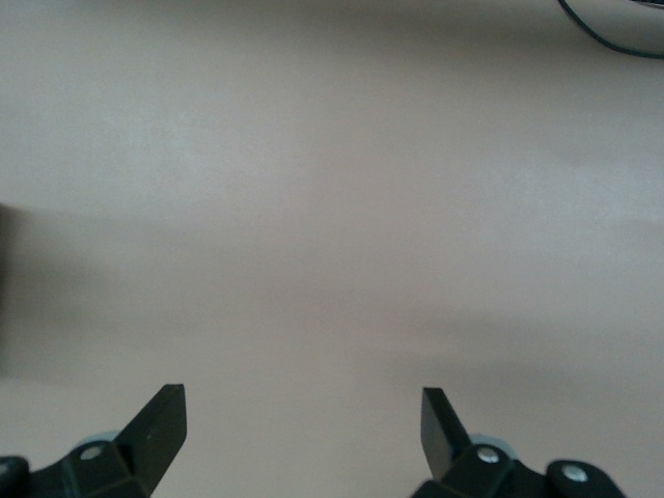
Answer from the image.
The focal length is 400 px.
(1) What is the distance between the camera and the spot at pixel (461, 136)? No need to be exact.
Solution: Roughly 54cm from the viewpoint.
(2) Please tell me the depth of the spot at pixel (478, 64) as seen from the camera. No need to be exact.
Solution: That's 53cm.
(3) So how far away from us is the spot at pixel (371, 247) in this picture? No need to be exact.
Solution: Roughly 55cm from the viewpoint.
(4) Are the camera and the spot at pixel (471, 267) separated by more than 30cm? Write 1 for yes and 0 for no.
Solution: 1
